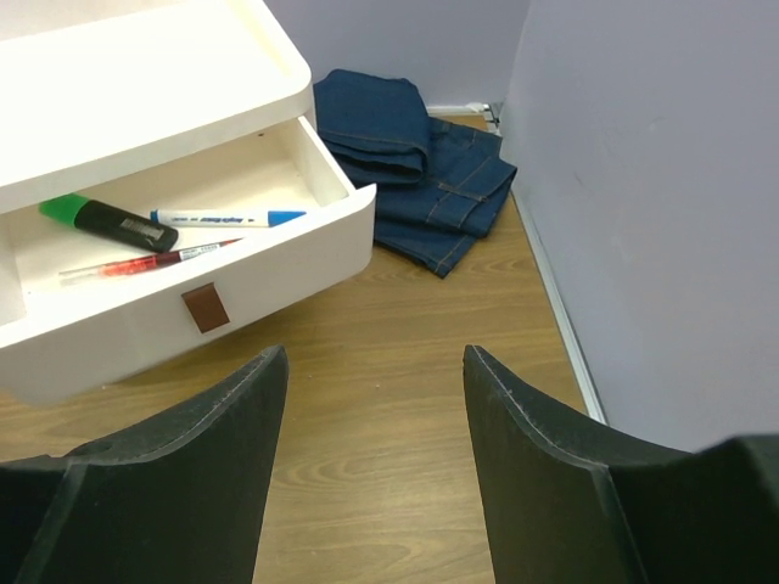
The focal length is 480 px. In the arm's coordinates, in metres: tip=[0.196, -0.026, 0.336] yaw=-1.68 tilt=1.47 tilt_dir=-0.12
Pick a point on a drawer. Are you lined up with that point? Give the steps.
Drawer: at (77, 337)
Going straight down, the gripper lands at: (373, 526)
Offset right in the picture ≈ -0.172 m
Offset up in the picture ≈ 0.069 m
Picture right, in the arm's axes = (cos(yaw), sin(yaw)) = (cos(-1.68), sin(-1.68)) = (-0.109, -0.994)
Picture up, in the arm's axes = (-sin(yaw), cos(yaw)) = (0.994, -0.109)
Move = offset right × picture right + offset up × picture up = -0.172 × (-0.109, -0.994) + 0.069 × (0.994, -0.109) = (0.087, 0.163) m
Target = tip + move = (0.196, -0.026) + (0.087, 0.163) = (0.283, 0.137) m
Length of the move = √(0.087² + 0.163²) = 0.185 m
Lined up (within 0.02 m)? 0.185 ≥ 0.02, so no
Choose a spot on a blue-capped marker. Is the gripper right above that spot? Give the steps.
Blue-capped marker: at (201, 218)
Going straight down, the gripper lands at: (373, 526)
Offset right in the picture ≈ -0.140 m
Offset up in the picture ≈ 0.200 m
Picture right, in the arm's axes = (cos(yaw), sin(yaw)) = (cos(-1.68), sin(-1.68)) = (-0.109, -0.994)
Picture up, in the arm's axes = (-sin(yaw), cos(yaw)) = (0.994, -0.109)
Move = offset right × picture right + offset up × picture up = -0.140 × (-0.109, -0.994) + 0.200 × (0.994, -0.109) = (0.214, 0.117) m
Target = tip + move = (0.196, -0.026) + (0.214, 0.117) = (0.410, 0.091) m
Length of the move = √(0.214² + 0.117²) = 0.244 m
Lined up (within 0.02 m)? 0.244 ≥ 0.02, so no
